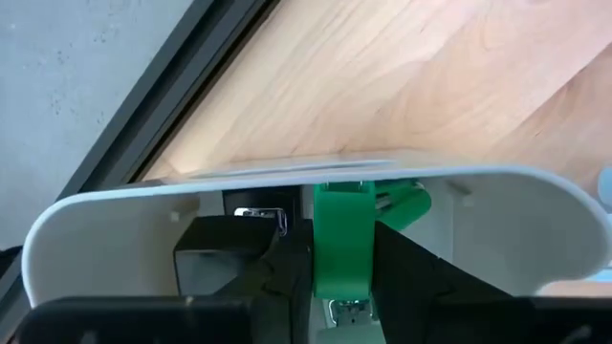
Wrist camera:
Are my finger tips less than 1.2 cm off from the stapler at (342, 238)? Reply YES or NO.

NO

